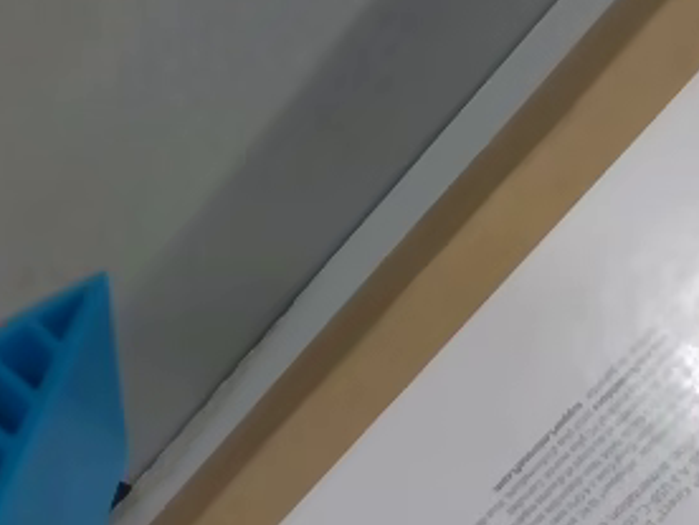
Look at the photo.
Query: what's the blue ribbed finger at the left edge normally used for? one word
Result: Gripping
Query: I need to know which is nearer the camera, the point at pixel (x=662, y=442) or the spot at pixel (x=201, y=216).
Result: The point at pixel (x=662, y=442)
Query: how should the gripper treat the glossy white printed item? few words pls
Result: Grip gently, avoid scratching it.
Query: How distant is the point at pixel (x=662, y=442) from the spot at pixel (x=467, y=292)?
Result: 5 centimeters
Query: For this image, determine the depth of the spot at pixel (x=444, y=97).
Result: 33 centimeters
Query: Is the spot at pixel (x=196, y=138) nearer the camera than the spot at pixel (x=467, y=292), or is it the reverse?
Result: The spot at pixel (x=467, y=292)
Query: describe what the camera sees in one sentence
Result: A blue gripper finger is at the lower left over a grey surface, next to a brown strip and a glossy white panel with small grey printed text.
